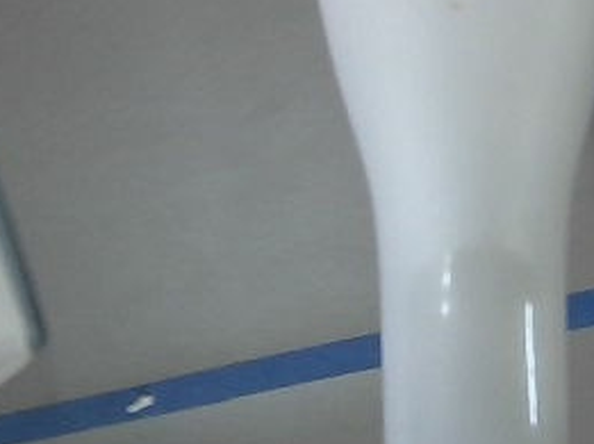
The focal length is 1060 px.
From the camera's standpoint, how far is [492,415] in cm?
12.9

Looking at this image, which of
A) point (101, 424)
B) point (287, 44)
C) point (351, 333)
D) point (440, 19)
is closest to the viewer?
point (440, 19)

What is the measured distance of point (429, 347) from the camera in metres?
0.132

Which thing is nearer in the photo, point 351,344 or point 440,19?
point 440,19

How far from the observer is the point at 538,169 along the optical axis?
12.8cm

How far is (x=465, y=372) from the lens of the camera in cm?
12.9

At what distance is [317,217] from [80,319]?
0.238 ft

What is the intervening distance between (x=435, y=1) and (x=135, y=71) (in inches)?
5.93

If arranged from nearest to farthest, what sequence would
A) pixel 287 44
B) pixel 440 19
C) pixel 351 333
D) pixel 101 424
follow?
1. pixel 440 19
2. pixel 287 44
3. pixel 351 333
4. pixel 101 424

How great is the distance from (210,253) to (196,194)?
0.053 feet

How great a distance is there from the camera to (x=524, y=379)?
130 millimetres

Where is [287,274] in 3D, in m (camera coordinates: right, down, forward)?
(-0.002, 0.013, 0.273)

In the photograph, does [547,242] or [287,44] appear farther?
[287,44]

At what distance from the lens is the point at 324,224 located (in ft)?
0.875

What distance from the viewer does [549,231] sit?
0.431 ft

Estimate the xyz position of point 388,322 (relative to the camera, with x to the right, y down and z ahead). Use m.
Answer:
(0.012, 0.013, 0.138)

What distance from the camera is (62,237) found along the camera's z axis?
28.2 centimetres

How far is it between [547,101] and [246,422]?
0.603ft

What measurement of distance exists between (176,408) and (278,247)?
2.25 inches

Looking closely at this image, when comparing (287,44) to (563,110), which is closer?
(563,110)

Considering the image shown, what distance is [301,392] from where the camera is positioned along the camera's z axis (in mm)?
284

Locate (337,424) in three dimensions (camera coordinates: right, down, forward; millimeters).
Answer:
(11, 55, 286)

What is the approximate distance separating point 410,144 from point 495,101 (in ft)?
0.038
